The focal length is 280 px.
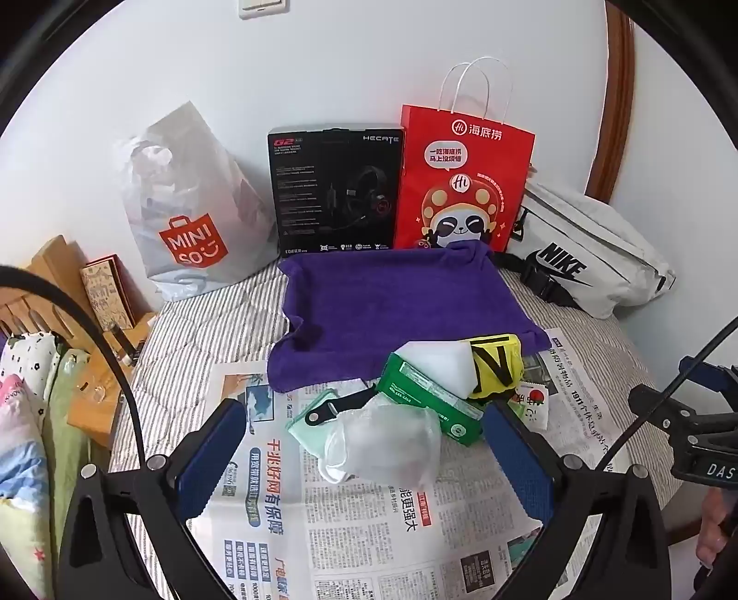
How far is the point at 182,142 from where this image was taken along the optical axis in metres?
0.228

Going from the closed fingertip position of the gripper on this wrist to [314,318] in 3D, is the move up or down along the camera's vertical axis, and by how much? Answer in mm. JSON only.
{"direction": "up", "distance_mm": 38}

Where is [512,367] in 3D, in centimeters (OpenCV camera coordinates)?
(18.1, 5.7, 31.0)

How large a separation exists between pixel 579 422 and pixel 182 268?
628 millimetres

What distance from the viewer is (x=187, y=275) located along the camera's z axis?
0.400m

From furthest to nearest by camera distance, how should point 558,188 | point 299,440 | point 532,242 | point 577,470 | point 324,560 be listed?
point 532,242 → point 558,188 → point 299,440 → point 324,560 → point 577,470

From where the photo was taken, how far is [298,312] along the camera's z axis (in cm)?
37.8

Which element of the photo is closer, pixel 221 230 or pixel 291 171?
pixel 221 230

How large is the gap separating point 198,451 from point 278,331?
1.077 feet

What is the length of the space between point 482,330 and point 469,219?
0.210 metres

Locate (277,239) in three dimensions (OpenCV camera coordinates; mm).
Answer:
(-162, -150, 495)

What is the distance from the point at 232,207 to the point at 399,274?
29.2 cm

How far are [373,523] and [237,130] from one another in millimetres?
612

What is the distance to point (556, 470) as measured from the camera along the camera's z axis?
61 mm

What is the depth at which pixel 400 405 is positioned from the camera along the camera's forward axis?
28.0cm

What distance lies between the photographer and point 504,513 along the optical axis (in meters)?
0.212

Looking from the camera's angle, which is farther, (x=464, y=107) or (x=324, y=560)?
(x=464, y=107)

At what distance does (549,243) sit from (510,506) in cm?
44.6

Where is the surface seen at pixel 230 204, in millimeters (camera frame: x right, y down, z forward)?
(-193, -167, 349)

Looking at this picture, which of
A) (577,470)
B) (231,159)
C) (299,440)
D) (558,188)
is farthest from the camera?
(558,188)

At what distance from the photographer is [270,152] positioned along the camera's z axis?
364mm

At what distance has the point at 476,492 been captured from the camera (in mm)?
233

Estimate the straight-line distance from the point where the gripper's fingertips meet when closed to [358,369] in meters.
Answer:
0.200

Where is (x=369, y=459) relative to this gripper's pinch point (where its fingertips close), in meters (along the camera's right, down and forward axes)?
(0.005, 0.092, 0.108)

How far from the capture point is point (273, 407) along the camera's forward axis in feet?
1.011

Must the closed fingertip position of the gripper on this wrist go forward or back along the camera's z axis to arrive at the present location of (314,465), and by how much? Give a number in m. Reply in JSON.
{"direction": "forward", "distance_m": 0.134}
